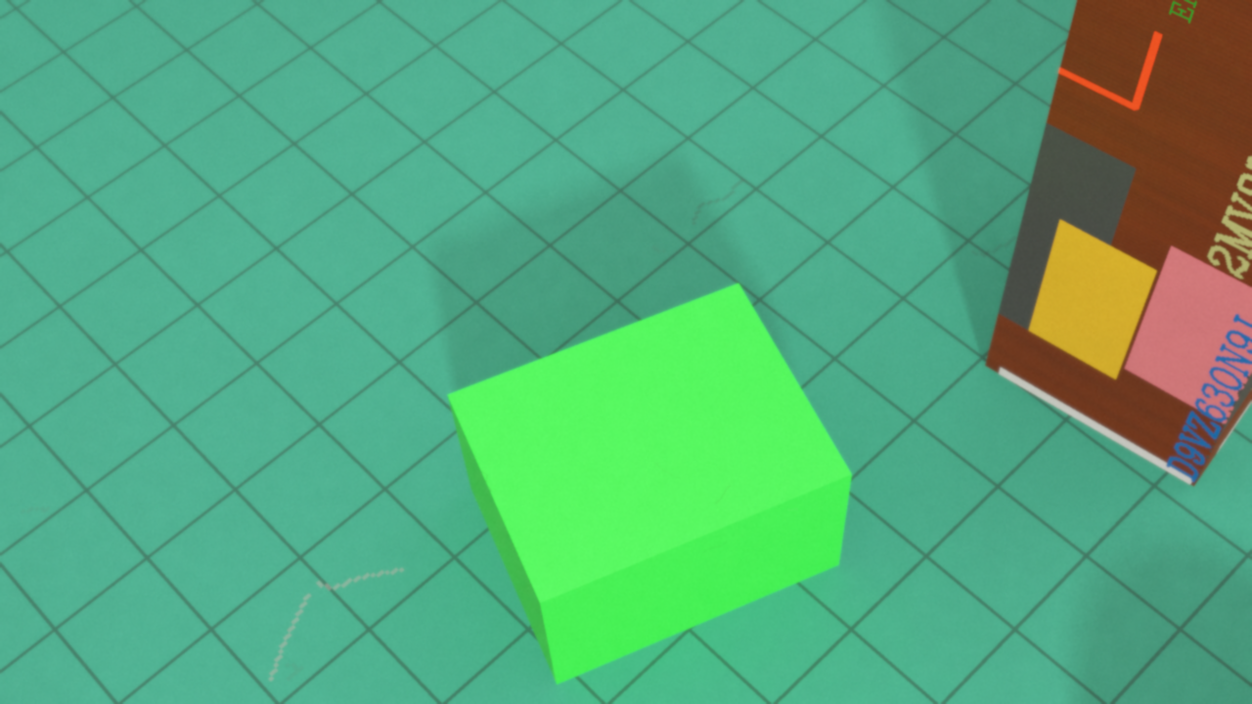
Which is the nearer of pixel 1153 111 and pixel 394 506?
pixel 1153 111

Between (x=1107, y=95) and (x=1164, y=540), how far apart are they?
0.240 ft

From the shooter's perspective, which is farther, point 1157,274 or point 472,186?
point 472,186

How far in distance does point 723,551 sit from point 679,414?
0.76 inches

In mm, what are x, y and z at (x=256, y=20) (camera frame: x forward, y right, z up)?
(304, -68, 61)

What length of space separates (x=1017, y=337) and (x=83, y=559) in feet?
0.47

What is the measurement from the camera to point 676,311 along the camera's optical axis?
0.23 metres

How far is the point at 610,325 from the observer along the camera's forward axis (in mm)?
263

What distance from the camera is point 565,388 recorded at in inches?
8.86

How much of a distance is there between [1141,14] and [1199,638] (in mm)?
92

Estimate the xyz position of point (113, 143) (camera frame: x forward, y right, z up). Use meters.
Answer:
(0.289, -0.090, 0.036)

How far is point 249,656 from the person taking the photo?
0.23 metres

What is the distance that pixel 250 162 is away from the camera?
28.5 centimetres

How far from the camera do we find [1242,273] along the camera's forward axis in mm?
204

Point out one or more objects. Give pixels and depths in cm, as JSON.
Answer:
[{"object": "block", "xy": [651, 479], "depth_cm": 21.7}]

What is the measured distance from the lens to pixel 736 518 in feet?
0.70

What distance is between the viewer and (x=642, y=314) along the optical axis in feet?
0.86

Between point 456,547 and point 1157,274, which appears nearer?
point 1157,274
